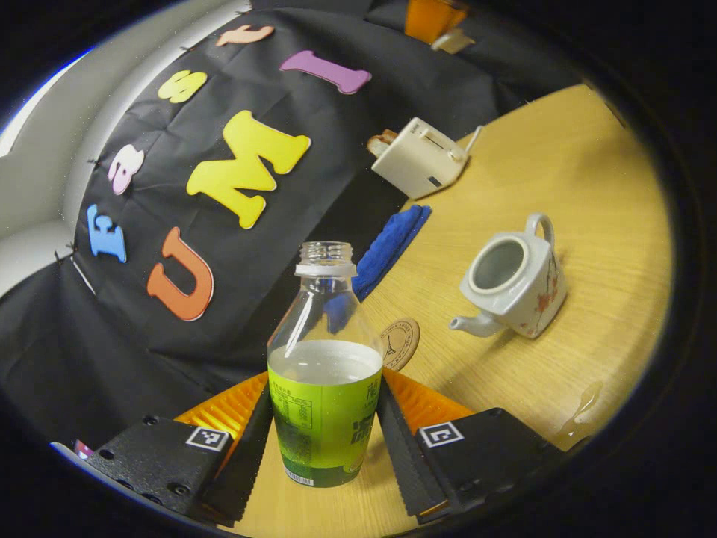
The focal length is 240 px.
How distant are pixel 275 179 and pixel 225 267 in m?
0.309

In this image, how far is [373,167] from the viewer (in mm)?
532

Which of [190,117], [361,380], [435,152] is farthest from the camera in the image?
[190,117]

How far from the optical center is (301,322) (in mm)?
101

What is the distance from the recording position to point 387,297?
365mm

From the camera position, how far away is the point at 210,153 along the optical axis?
1.718ft

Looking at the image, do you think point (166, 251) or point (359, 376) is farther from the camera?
point (166, 251)

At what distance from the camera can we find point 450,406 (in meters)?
0.084

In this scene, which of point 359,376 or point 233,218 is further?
point 233,218

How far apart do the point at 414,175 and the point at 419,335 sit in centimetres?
37.4

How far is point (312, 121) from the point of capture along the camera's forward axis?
21.71 inches

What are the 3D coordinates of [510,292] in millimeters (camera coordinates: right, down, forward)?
(77, 12, 102)

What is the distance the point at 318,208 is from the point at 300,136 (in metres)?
0.246

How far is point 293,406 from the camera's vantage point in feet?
0.291

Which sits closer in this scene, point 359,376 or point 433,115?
point 359,376

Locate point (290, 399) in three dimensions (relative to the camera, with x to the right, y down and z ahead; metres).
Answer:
(-0.028, 0.067, 0.089)

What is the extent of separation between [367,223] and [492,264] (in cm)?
50.8

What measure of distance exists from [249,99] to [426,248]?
71.5 cm

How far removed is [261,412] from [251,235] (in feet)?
1.930

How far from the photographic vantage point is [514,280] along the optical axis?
0.328 ft

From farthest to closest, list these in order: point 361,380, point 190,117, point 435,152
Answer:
point 190,117 > point 435,152 > point 361,380

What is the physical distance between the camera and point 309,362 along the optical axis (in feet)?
0.305

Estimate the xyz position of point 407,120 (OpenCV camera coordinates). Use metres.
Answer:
(0.156, -0.464, 0.537)
